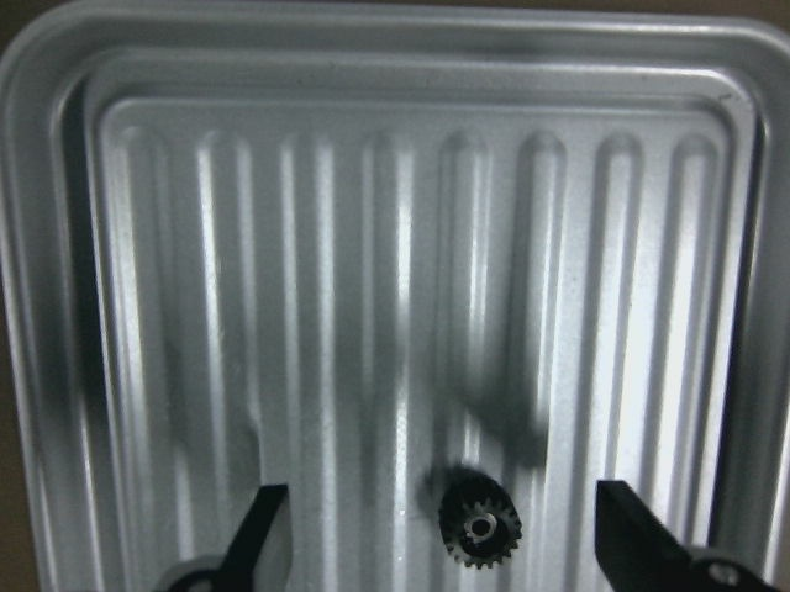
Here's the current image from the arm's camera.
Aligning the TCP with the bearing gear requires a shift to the right.
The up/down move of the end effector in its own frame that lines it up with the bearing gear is 0.1 in down.
